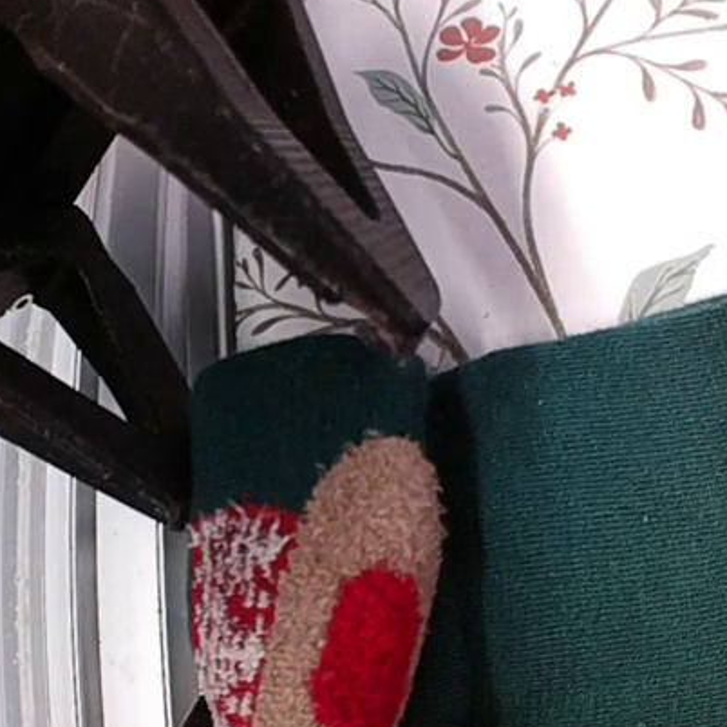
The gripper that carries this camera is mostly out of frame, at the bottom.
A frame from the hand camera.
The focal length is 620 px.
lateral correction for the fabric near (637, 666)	Right
